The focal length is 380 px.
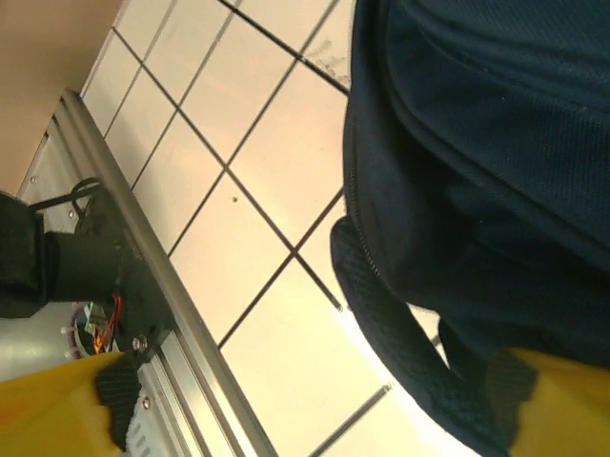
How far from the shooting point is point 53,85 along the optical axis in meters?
0.507

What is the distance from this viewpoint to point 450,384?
0.405 ft

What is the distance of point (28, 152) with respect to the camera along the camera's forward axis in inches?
21.52

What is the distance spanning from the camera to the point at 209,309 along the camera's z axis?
0.960 ft

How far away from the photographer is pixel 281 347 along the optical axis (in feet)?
0.809

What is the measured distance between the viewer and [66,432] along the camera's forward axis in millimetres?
68

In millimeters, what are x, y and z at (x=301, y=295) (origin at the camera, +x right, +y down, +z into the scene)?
(-2, 41, 243)

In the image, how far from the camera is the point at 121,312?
345 mm

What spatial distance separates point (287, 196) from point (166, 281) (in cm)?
14.1

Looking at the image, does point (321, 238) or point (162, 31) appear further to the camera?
point (162, 31)

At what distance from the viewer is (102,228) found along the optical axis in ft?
1.263

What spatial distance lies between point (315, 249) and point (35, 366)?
0.409 meters

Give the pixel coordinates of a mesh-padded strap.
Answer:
(380, 306)

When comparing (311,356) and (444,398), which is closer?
(444,398)

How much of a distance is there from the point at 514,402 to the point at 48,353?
1.677 ft

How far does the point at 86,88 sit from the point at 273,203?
377mm

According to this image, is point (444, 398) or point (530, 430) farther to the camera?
point (444, 398)

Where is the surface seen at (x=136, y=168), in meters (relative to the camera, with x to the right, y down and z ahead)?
(-0.172, -0.066, 0.384)
